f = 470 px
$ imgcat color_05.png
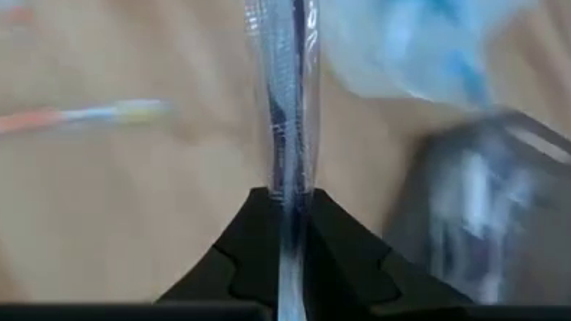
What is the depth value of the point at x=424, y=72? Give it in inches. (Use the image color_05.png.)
12.3 in.

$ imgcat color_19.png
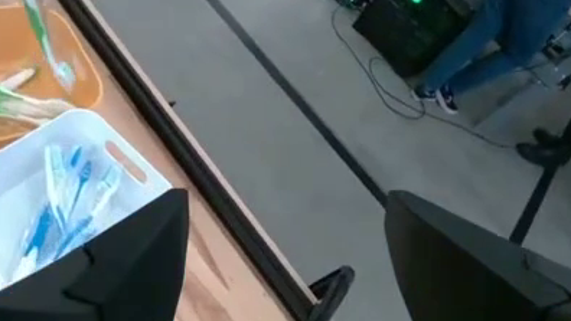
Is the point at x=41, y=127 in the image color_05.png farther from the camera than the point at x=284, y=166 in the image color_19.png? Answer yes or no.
No.

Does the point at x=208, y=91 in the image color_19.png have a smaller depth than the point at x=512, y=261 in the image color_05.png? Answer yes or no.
No.

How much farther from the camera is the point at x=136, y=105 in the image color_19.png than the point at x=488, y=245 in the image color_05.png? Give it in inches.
9.0 in.

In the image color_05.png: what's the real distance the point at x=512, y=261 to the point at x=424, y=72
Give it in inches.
6.8 in.

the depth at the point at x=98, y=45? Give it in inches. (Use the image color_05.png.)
12.0 in.

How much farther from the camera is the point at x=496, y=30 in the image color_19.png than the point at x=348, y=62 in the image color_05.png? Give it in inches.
83.7 in.

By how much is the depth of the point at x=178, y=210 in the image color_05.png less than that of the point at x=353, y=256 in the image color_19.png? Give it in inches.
62.5 in.

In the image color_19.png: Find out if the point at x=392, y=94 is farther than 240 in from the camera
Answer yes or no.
No.

